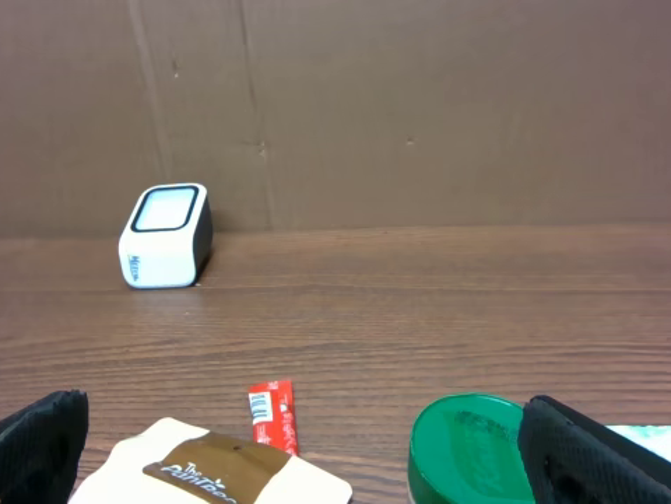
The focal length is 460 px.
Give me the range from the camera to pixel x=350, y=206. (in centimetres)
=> 62.6 centimetres
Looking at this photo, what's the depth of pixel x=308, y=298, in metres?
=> 0.474 metres
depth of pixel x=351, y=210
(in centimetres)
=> 62.8 centimetres
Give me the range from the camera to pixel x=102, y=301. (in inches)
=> 19.7 inches
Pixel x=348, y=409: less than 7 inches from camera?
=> no
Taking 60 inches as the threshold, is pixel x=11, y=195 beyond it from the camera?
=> no
